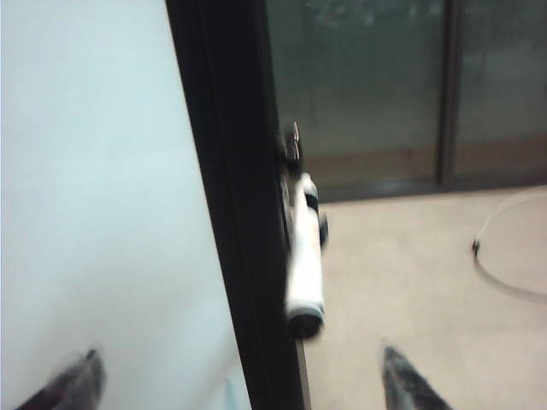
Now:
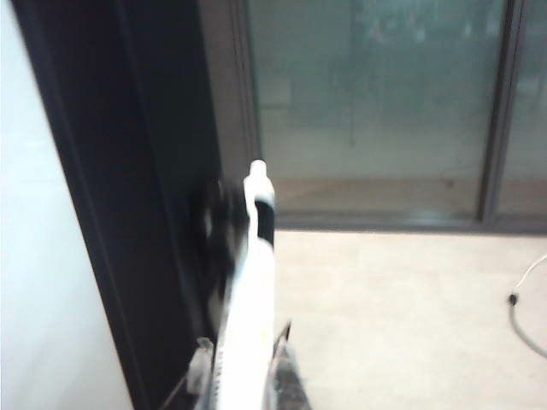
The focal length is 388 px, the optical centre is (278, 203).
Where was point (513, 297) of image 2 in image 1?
[475, 246]
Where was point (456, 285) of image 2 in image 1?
[425, 242]
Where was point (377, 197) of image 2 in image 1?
[344, 172]
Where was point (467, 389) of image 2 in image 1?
[445, 327]
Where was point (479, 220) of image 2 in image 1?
[439, 183]
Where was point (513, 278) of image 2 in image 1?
[474, 229]
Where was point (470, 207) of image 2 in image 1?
[429, 171]
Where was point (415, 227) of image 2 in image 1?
[382, 195]
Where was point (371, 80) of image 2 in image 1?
[326, 62]
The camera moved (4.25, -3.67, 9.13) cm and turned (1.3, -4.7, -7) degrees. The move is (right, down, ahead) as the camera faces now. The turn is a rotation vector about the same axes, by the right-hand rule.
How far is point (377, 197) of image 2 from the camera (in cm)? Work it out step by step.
In image 1: (344, 172)
Lens distortion: small
Without the rotation = (344, 172) rotated by (-1.3, 4.7, 7) degrees = (380, 191)
Disparity in y = 191 - 197 = -6 px, too small to triangulate
Depth by eye ≈ 195.1 cm
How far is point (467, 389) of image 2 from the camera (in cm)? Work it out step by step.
In image 1: (445, 327)
Lens distortion: small
Without the rotation = (445, 327) rotated by (-1.3, 4.7, 7) degrees = (468, 364)
Disparity in y = 364 - 389 = -25 px
Pixels from centre = 364 - 203 = 161 px
Depth = (focal length × move down - pixels from centre × move ahead) / disparity = (388 × (-3.67) - 161 × 9.13) / (-25) = (-1423.96 - 1469.93) / (-25) = -2893.89 / (-25) = 115.8 cm
